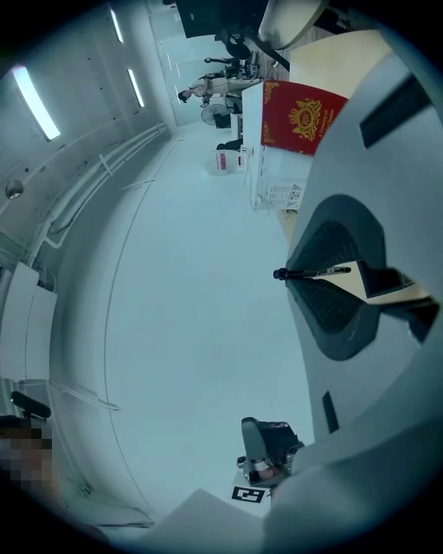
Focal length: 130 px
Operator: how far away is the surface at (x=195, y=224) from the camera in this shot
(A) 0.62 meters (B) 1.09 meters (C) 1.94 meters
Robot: B
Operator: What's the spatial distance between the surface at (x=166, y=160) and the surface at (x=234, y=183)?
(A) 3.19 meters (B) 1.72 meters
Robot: B
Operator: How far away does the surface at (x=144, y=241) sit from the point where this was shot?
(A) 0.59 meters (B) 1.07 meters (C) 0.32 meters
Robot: B
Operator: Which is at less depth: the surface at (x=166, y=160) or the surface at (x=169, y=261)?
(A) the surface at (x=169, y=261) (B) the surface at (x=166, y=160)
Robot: A
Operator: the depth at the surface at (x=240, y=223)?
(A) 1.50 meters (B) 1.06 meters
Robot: B
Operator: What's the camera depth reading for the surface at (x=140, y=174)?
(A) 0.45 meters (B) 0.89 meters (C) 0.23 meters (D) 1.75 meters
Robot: D
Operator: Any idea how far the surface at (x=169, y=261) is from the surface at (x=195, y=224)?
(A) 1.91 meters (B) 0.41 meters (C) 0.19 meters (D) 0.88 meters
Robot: B
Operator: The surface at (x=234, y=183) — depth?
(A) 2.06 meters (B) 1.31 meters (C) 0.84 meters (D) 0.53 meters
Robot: B
